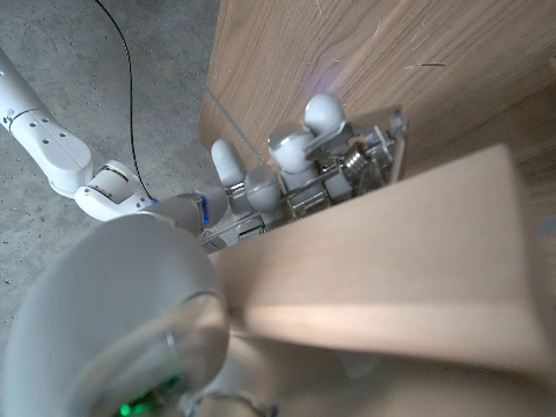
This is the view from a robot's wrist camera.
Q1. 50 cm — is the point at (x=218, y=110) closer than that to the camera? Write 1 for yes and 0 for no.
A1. 0

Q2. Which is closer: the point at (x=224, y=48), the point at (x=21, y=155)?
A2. The point at (x=224, y=48).

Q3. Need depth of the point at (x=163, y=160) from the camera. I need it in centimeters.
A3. 74.6 cm.

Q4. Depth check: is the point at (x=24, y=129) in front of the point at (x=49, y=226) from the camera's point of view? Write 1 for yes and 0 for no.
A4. 1

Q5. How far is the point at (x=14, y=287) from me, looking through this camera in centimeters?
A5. 55.1 cm.

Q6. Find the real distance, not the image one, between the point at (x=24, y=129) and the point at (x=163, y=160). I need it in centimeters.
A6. 37.7 cm.

